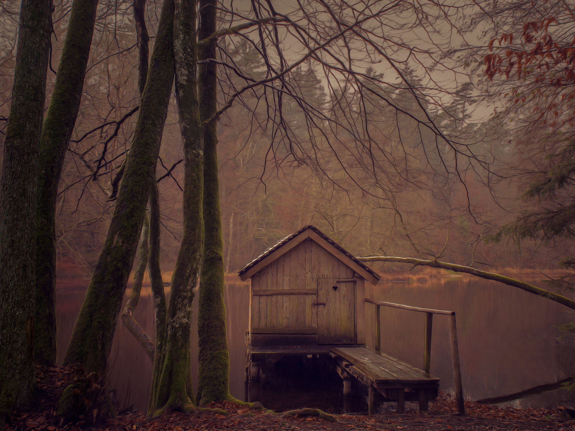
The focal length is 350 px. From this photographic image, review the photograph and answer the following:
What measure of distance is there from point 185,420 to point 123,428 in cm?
76

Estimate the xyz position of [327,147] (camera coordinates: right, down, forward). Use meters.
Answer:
(2.62, -4.48, 23.04)

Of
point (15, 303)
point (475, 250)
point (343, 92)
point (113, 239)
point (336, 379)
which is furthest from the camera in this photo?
point (475, 250)

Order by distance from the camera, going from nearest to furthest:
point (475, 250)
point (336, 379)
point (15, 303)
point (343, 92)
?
1. point (15, 303)
2. point (343, 92)
3. point (336, 379)
4. point (475, 250)

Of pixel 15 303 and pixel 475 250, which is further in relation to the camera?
pixel 475 250

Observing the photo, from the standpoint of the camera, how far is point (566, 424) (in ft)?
18.0

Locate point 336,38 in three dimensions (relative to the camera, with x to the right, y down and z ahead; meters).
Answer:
(0.86, -3.07, 6.10)

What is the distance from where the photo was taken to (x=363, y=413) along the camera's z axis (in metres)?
7.64

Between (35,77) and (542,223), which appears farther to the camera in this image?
(542,223)

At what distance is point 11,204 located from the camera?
3.48 metres

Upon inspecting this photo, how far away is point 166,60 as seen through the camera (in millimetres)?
5232

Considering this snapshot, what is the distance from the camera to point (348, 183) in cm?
2572

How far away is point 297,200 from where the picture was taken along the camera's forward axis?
98.1 feet

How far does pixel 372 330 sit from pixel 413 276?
1157 centimetres

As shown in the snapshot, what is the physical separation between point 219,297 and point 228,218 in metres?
29.8

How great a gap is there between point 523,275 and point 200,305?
96.2ft

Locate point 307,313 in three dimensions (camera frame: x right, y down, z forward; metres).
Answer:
(0.58, 2.80, 10.08)

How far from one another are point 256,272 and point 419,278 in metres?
22.8

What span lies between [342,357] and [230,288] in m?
23.6

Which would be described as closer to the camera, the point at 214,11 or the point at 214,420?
the point at 214,420

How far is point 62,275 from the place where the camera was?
22759 millimetres

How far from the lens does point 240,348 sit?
15118mm

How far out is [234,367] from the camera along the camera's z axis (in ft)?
41.8
